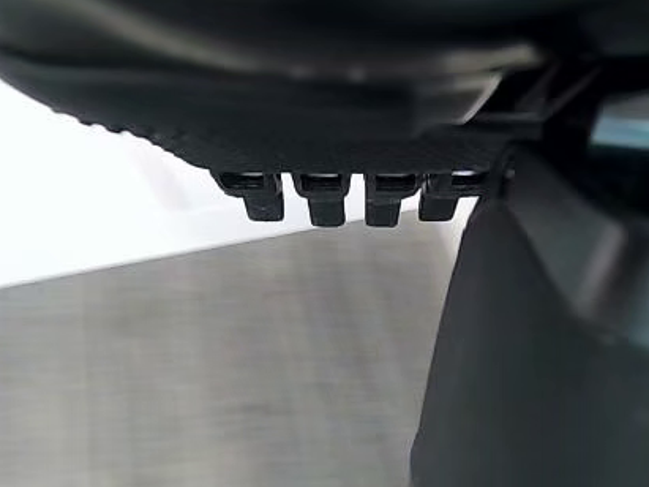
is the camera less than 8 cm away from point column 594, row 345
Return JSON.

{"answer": true}

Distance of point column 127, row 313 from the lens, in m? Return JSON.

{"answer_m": 0.671}

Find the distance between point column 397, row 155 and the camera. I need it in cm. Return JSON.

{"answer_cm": 7.2}

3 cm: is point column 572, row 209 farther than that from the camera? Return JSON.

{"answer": true}

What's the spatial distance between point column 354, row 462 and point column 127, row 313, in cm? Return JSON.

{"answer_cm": 37.8}

